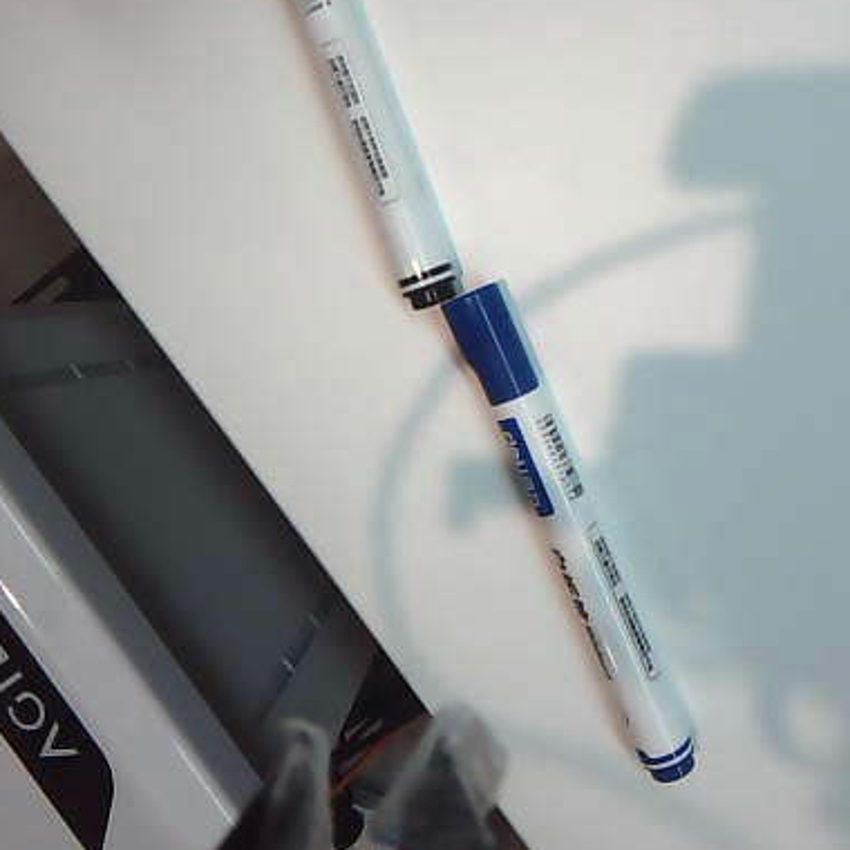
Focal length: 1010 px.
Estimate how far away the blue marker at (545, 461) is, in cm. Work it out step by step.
Actual size ≈ 14.7 cm
Endpoints: (471, 290), (682, 774)
Size in the image = √((682 − 471)² + (774 − 290)²) = 528 px
Distance = focal length × actual size ÷ size in the image = 1010 × 14.7 ÷ 528 = 28.1 cm
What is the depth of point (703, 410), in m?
0.274
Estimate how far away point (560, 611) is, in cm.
29.1
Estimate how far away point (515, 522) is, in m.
0.289
